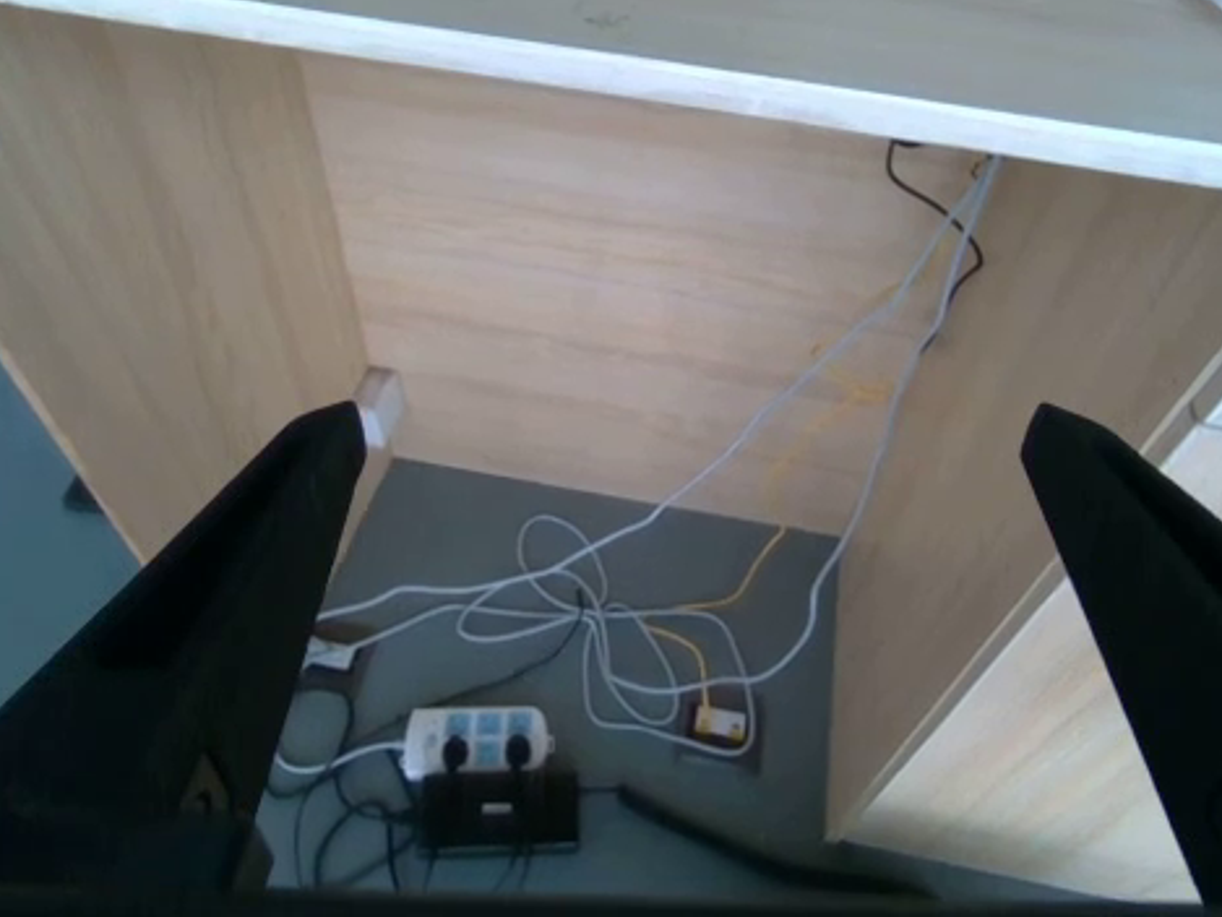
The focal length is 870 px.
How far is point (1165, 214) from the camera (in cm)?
54.6
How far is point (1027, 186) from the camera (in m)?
0.786
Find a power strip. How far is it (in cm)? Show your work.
Location: (488, 743)
Endpoints: (403, 747), (551, 735)
Span in the image = √((551 − 403)² + (747 − 735)²) = 148 px
True span ≈ 18.8 cm
Distance from the camera = focal length × true span ÷ span in the image = 870 × 18.8 ÷ 148 = 110.5 cm
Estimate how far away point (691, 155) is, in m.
0.912
